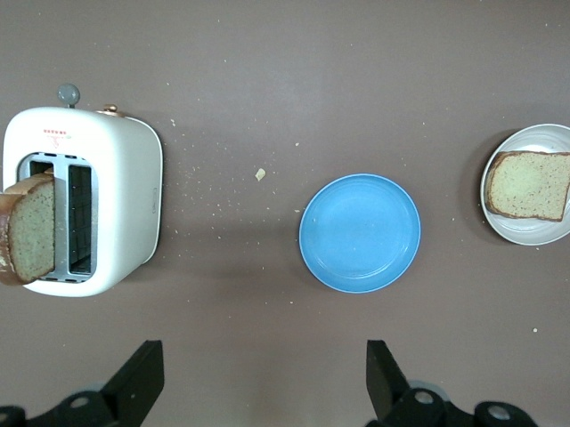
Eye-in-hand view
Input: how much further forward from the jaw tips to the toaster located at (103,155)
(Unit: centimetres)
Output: 22.9 centimetres
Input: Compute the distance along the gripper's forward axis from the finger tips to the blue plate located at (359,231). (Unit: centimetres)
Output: 41.2 centimetres
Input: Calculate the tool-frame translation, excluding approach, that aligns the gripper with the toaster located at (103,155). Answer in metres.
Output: left: 0.196 metres / up: 0.112 metres
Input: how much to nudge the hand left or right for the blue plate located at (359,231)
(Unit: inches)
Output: right: 5.1 inches
